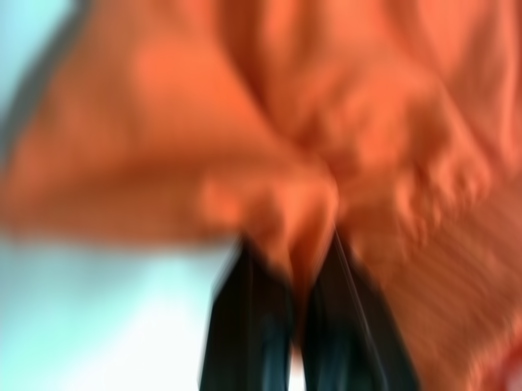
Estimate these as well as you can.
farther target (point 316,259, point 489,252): point 489,252
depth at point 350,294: 6 centimeters
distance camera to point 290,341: 6 centimeters
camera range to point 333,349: 6 centimeters
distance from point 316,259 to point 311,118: 3 centimeters
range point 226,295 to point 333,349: 2 centimeters
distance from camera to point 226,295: 6 centimeters
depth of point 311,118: 8 centimeters
